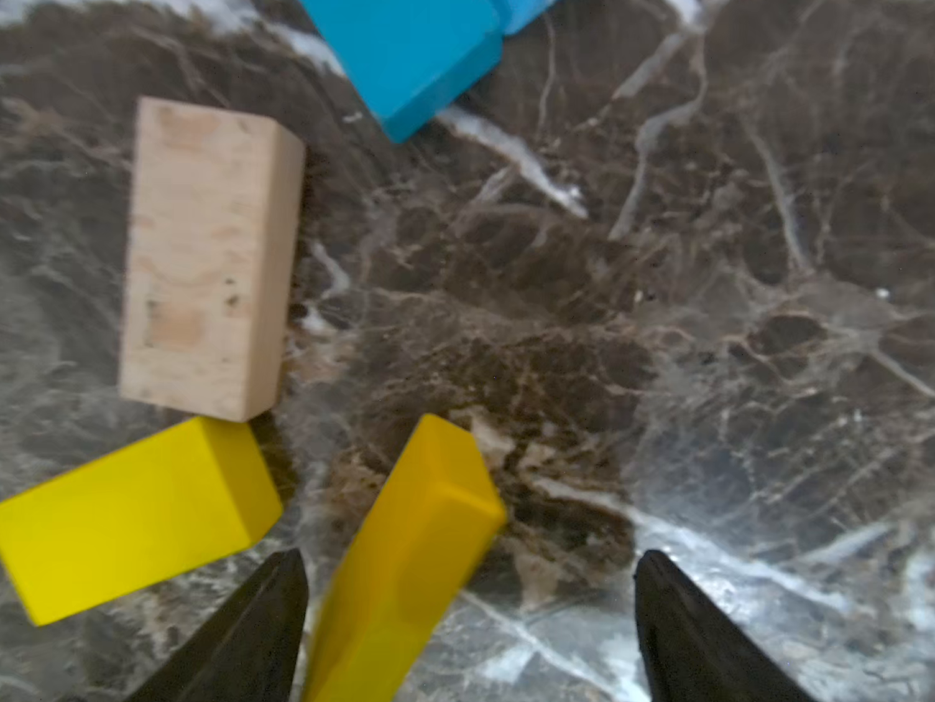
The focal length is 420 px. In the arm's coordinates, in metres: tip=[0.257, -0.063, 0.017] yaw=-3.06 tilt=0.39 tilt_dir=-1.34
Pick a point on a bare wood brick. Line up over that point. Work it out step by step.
Bare wood brick: at (202, 255)
Spot straight below the gripper: (465, 572)
Offset right in the image ≈ -0.054 m
Offset up in the image ≈ 0.067 m
Image right, in the arm's axes = (cos(yaw), sin(yaw)) = (cos(-3.06), sin(-3.06)) = (-0.997, -0.082)
Image up, in the arm's axes = (-sin(yaw), cos(yaw)) = (0.082, -0.997)
Move = offset right * image right + offset up * image up = -0.054 * (-0.997, -0.082) + 0.067 * (0.082, -0.997) = (0.059, -0.062) m
Target = tip + move = (0.257, -0.063) + (0.059, -0.062) = (0.316, -0.125) m
Distance to move = sqrt(0.059^2 + (-0.062)^2) = 0.086 m
Lined up to begin with (within 0.02 m)? 0.086 >= 0.02, so no
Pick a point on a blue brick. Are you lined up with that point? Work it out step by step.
Blue brick: at (402, 34)
Spot straight below the gripper: (465, 572)
Offset right in the image ≈ -0.010 m
Offset up in the image ≈ 0.105 m
Image right, in the arm's axes = (cos(yaw), sin(yaw)) = (cos(-3.06), sin(-3.06)) = (-0.997, -0.082)
Image up, in the arm's axes = (-sin(yaw), cos(yaw)) = (0.082, -0.997)
Move = offset right * image right + offset up * image up = -0.010 * (-0.997, -0.082) + 0.105 * (0.082, -0.997) = (0.019, -0.104) m
Target = tip + move = (0.257, -0.063) + (0.019, -0.104) = (0.276, -0.167) m
Distance to move = sqrt(0.019^2 + (-0.104)^2) = 0.106 m
Lined up (within 0.02 m)? 0.106 >= 0.02, so no
